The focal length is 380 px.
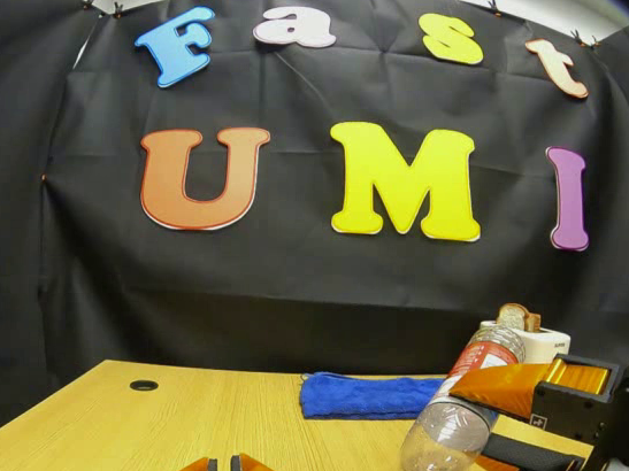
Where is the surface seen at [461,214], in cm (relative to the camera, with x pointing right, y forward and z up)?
(33.3, 77.5, 6.7)

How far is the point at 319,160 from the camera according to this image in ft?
2.62

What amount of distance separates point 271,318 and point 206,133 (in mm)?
505

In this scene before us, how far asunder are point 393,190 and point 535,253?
38.2cm

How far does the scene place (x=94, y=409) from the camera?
0.39 meters

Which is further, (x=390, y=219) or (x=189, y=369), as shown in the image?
(x=390, y=219)

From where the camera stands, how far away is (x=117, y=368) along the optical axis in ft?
1.94

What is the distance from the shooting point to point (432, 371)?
73.9 centimetres

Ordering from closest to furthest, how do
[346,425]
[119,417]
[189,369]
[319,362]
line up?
[119,417] < [346,425] < [189,369] < [319,362]

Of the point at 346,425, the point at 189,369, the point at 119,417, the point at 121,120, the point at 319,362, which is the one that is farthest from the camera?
the point at 121,120

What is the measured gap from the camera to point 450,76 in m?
0.85

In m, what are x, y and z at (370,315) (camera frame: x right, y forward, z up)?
(0.120, 0.727, -0.180)

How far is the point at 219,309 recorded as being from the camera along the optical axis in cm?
70.9

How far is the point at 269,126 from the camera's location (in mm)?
813

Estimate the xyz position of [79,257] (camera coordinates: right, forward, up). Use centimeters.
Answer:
(-53.5, 71.3, -3.8)

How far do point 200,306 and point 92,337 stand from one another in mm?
285

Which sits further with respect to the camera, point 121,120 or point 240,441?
point 121,120

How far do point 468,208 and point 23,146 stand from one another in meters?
1.03

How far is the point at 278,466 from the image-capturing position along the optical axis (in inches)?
12.95

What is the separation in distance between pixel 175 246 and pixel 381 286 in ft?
1.45

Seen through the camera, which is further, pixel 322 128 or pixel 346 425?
pixel 322 128

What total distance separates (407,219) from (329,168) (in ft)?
0.69

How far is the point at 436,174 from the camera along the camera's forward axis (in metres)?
0.79
